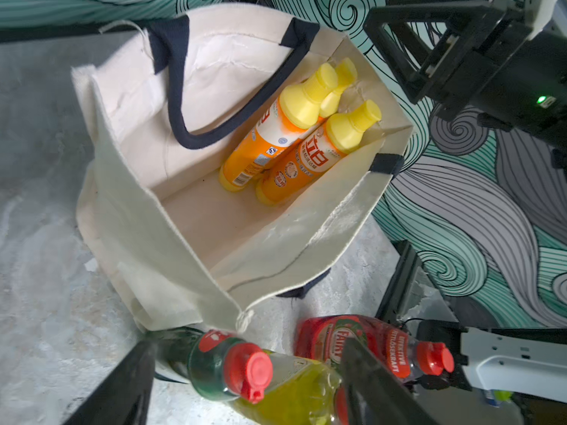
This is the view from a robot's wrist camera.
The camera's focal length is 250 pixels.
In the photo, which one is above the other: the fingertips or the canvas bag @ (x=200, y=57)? In the photo, the canvas bag @ (x=200, y=57) is above the fingertips.
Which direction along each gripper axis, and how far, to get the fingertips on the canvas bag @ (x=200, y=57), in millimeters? The TCP reaches the canvas bag @ (x=200, y=57) after a tool-frame translation of 40 millimeters left, 94 millimeters up and 185 millimeters forward.
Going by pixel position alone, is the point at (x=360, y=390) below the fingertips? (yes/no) Yes.
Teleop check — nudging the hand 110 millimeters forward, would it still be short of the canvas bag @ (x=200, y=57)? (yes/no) yes
